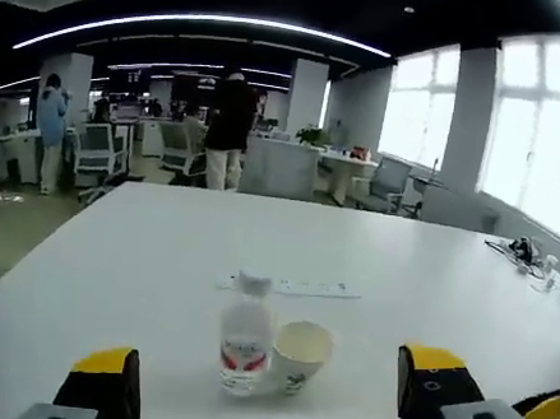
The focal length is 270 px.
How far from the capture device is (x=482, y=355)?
35.8 cm

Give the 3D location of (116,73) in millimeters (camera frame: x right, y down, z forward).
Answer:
(-2093, -1851, 2726)

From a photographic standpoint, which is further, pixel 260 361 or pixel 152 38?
pixel 152 38

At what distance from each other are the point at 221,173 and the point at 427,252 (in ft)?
6.313

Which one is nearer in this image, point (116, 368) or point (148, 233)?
point (116, 368)

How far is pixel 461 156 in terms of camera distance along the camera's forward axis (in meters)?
2.475

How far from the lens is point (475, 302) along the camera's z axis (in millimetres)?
547

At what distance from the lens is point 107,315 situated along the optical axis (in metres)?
0.330

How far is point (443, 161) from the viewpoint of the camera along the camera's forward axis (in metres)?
2.770

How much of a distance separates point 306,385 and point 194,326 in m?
0.185

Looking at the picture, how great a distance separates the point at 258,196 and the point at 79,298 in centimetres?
76.3

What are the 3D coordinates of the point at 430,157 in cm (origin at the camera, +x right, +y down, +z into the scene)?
(199.1, -72.7, 313.2)

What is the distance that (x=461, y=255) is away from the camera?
0.856m

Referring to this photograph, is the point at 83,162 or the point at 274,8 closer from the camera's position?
the point at 83,162

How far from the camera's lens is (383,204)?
2815 mm

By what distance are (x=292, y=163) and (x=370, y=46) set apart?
349.8 centimetres

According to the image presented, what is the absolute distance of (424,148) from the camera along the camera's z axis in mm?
3266
